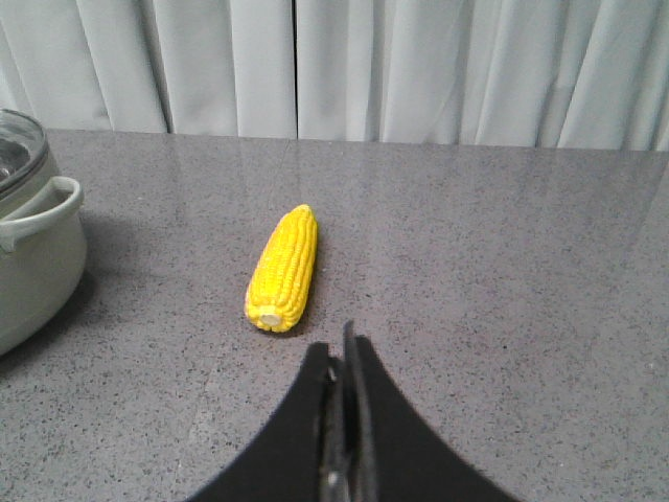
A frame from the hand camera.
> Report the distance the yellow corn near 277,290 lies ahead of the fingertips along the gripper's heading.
Approx. 278 mm.
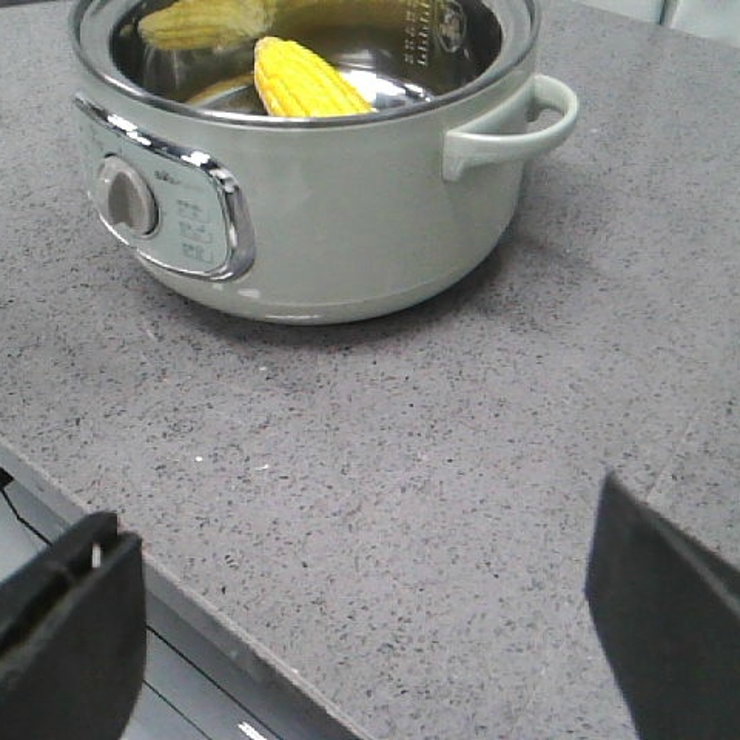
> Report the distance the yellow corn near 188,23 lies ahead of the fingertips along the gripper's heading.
Approx. 402 mm.
